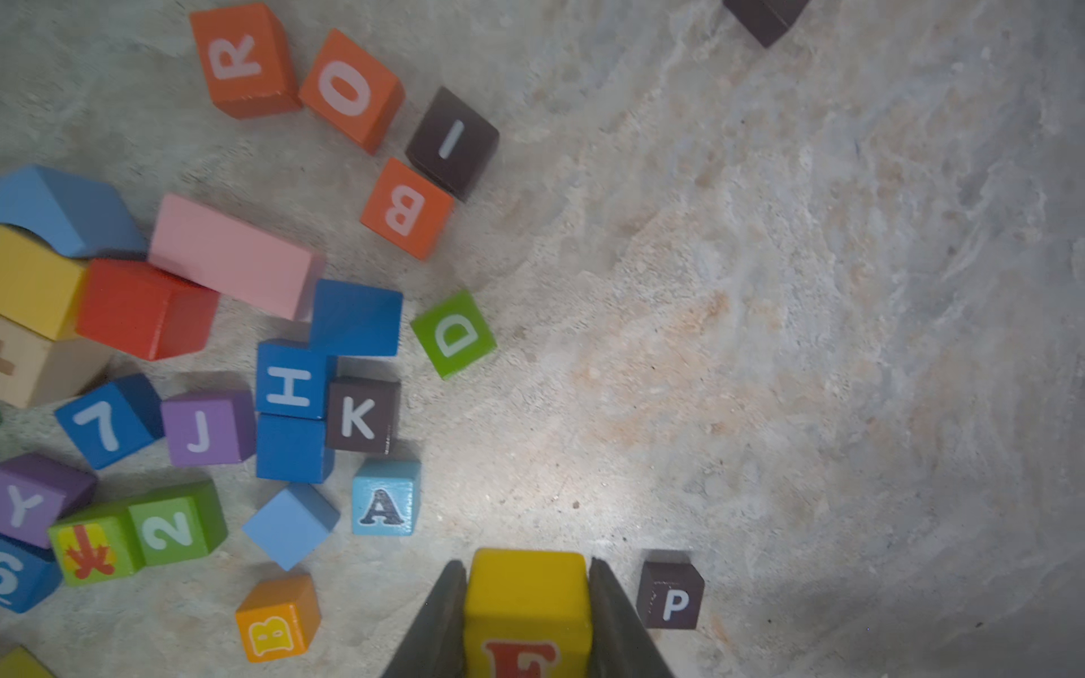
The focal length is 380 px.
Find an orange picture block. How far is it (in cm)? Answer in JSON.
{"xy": [243, 48], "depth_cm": 14.5}
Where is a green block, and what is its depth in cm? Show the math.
Position in the image: (454, 335)
Edge pixels: (437, 305), (471, 362)
Span in the image = sqrt((471 - 437)^2 + (362 - 305)^2) = 66 px
Real span: about 2.8 cm
Depth = focal length * real span / span in the image = 380 * 2.8 / 66 = 16.1 cm
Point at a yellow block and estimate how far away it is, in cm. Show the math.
Position in the image: (525, 605)
Edge pixels: (464, 613), (590, 613)
Span in the image = 590 - 464 = 126 px
Real span: about 2.6 cm
Depth = focal length * real span / span in the image = 380 * 2.6 / 126 = 7.8 cm
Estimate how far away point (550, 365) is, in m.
0.191
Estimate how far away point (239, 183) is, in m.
0.164
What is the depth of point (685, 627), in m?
0.210
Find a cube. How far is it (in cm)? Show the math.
Position in the image: (288, 528)
Edge pixels: (270, 500), (316, 547)
Span in the image = sqrt((316 - 270)^2 + (547 - 500)^2) = 66 px
Real span: about 3.0 cm
Depth = focal length * real span / span in the image = 380 * 3.0 / 66 = 17.3 cm
